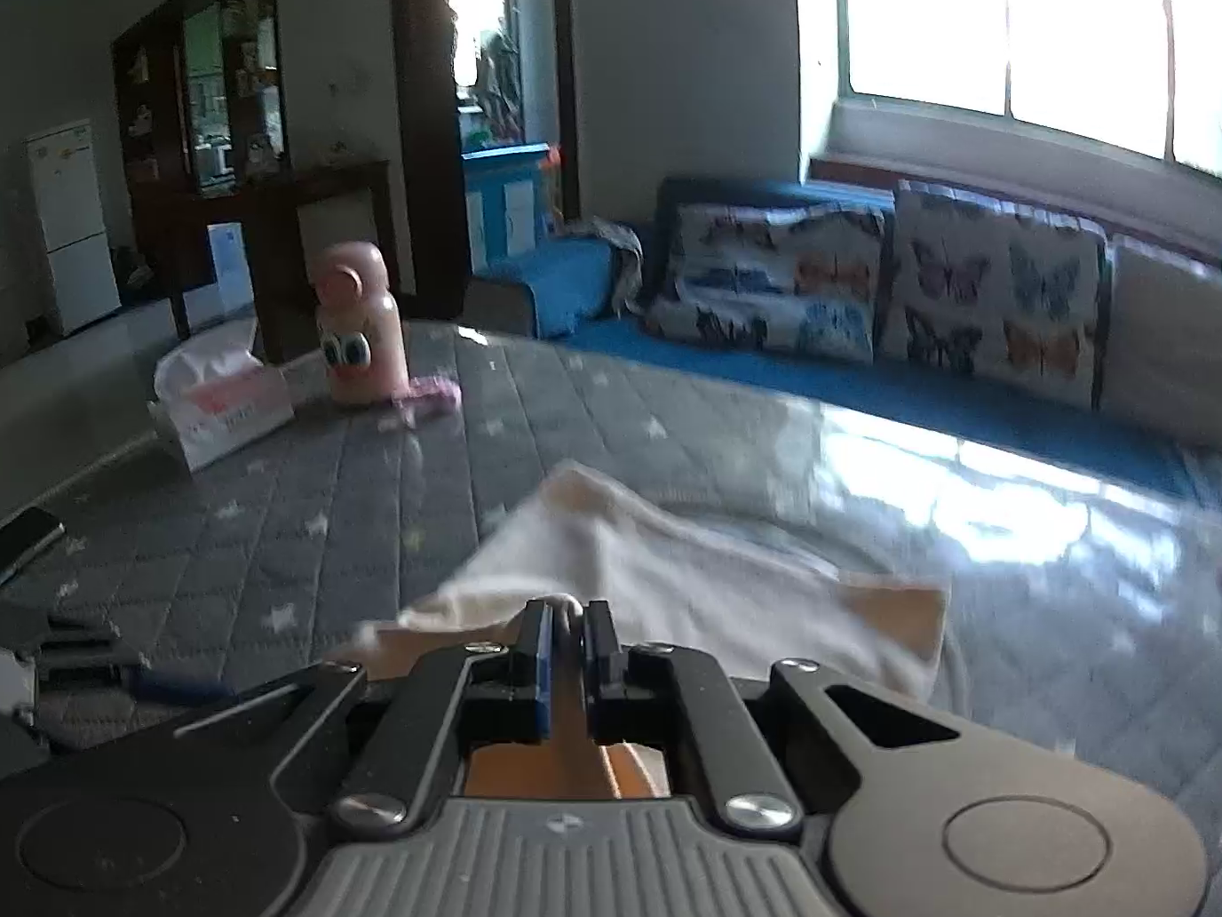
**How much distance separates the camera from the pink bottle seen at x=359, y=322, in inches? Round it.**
23

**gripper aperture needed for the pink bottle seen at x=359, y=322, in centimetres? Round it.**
8

